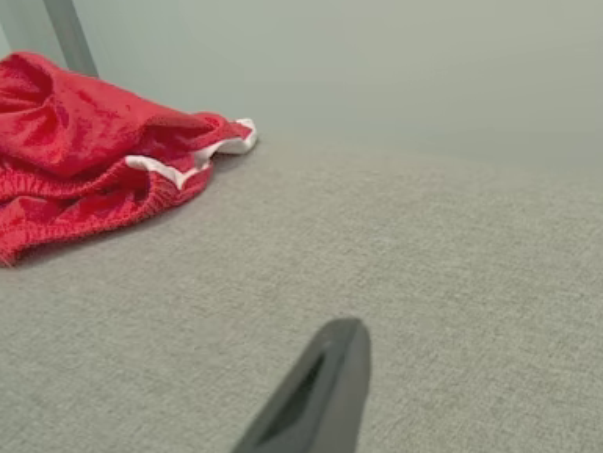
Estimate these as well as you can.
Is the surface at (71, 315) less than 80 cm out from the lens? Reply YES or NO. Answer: YES
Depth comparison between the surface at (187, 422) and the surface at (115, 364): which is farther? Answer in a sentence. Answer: Between the surface at (187, 422) and the surface at (115, 364), the more distant from the lens is the surface at (115, 364).
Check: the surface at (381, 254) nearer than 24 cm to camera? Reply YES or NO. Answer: NO
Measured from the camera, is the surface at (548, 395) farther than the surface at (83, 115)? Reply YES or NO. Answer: NO
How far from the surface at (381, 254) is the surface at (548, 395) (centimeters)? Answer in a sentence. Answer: The distance separating the surface at (548, 395) and the surface at (381, 254) is roughly 12.8 cm.
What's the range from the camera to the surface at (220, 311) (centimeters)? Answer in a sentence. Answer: From the lens, the surface at (220, 311) is about 34.5 cm away.
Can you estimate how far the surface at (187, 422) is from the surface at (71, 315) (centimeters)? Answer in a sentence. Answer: The straight-line distance between the surface at (71, 315) and the surface at (187, 422) is 11.3 cm.
